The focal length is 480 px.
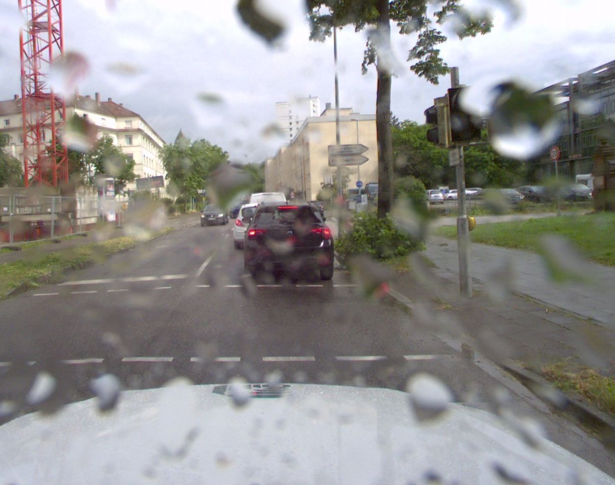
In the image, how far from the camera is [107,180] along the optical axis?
1470 inches

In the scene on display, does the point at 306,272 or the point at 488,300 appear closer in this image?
the point at 488,300

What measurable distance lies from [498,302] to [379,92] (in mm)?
5754

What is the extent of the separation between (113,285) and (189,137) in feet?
196

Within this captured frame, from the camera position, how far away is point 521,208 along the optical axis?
106 ft

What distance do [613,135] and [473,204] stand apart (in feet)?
58.2

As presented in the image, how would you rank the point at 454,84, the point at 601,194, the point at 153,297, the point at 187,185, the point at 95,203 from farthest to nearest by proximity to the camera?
the point at 187,185 → the point at 95,203 → the point at 601,194 → the point at 153,297 → the point at 454,84

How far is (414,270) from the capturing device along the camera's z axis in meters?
9.69

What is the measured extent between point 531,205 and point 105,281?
1435 inches

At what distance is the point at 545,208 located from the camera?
107 feet

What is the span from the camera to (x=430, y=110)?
7291mm

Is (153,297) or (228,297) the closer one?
(153,297)

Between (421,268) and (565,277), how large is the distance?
2.51 metres

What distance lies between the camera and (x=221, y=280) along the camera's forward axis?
9.16 m

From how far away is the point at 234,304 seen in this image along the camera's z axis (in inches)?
354

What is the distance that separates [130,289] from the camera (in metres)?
8.63

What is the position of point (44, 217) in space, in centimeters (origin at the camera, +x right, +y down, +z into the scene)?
(-1568, -143, 2635)

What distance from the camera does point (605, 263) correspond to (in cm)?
929

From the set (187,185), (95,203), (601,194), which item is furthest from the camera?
(187,185)

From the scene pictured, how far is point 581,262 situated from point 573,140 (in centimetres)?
7411

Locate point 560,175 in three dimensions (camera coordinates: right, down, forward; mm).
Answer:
(37553, -10329, 77588)

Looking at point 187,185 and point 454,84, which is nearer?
point 454,84

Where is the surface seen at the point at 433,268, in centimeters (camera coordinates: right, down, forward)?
(233, 47, 964)
